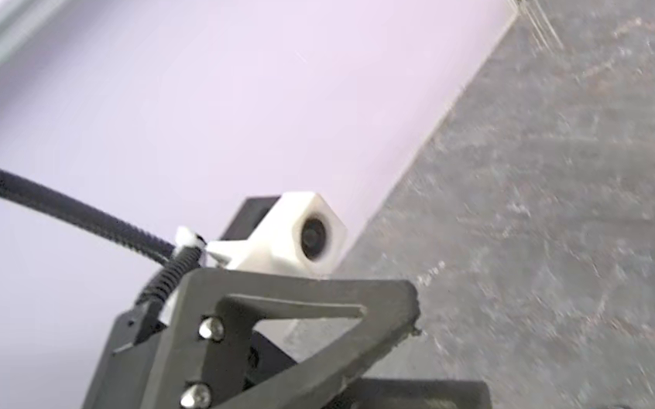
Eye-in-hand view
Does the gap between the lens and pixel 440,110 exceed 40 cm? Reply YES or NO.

YES

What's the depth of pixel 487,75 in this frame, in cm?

~68.1 cm

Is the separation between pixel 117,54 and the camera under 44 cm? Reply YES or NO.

NO

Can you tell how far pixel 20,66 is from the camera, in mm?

~580 mm

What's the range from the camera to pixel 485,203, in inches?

~21.6 in

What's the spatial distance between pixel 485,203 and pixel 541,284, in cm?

~13.1 cm

